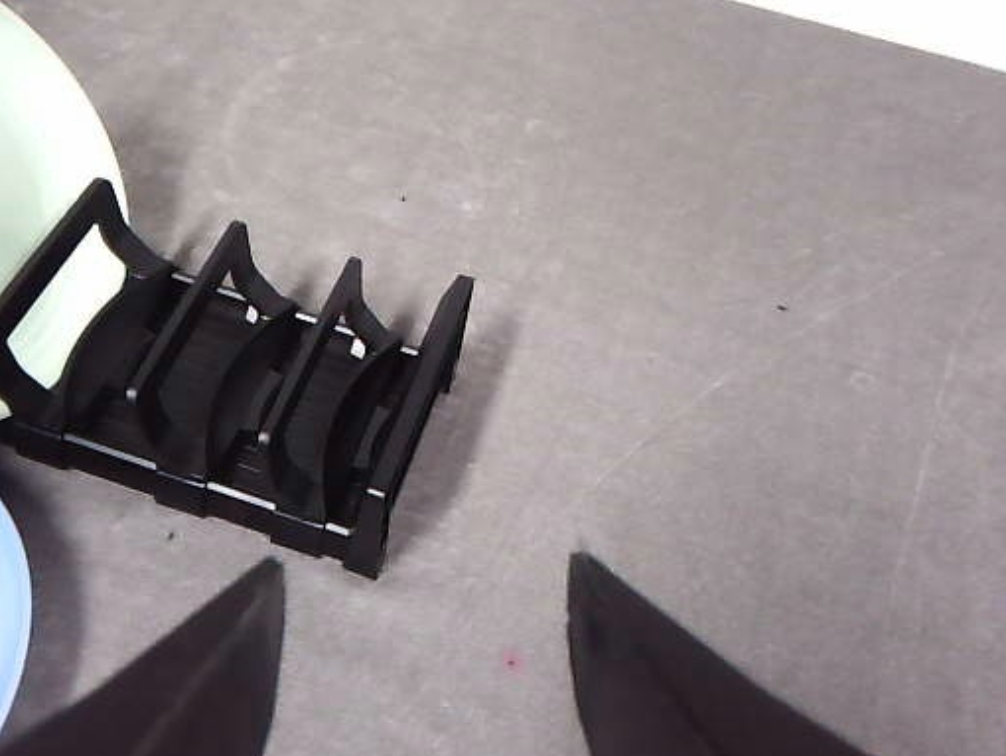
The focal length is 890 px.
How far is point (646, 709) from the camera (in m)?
0.09
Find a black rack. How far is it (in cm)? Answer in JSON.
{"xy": [247, 409], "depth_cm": 42.0}
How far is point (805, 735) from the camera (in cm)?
7.7
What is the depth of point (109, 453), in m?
0.40
